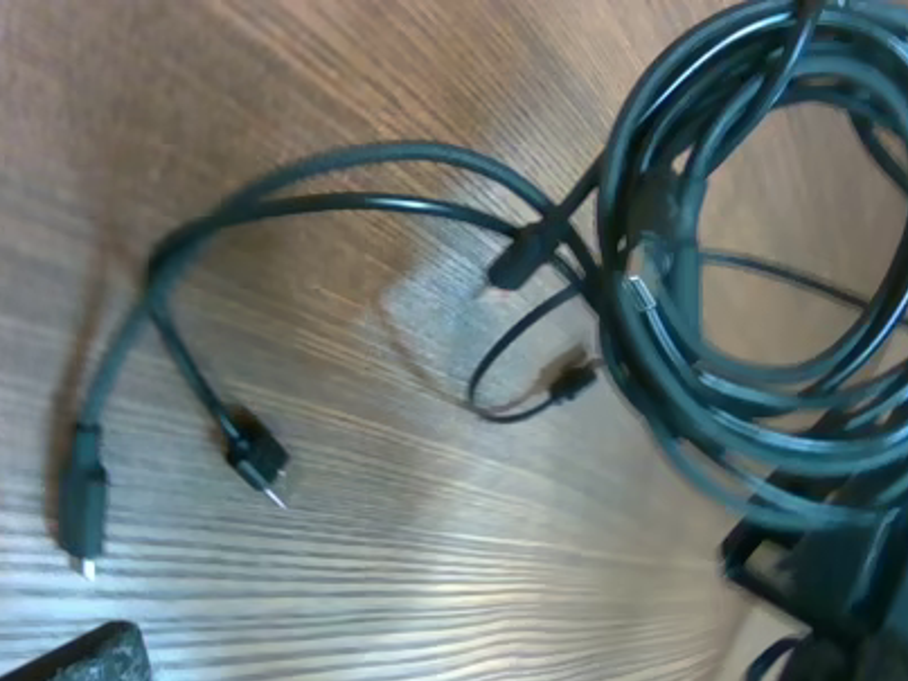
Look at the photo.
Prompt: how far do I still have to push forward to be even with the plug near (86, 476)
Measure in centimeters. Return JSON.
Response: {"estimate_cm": 8.3}

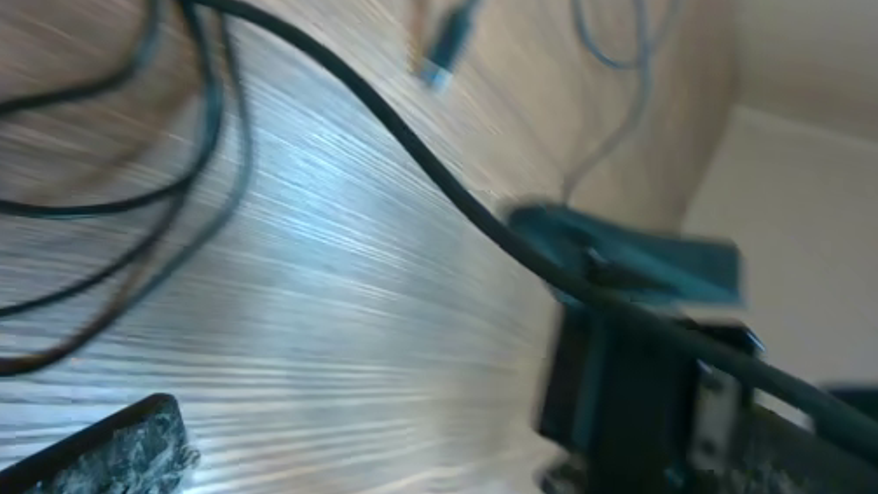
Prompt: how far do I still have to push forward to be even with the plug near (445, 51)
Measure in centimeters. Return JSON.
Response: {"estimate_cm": 22.3}

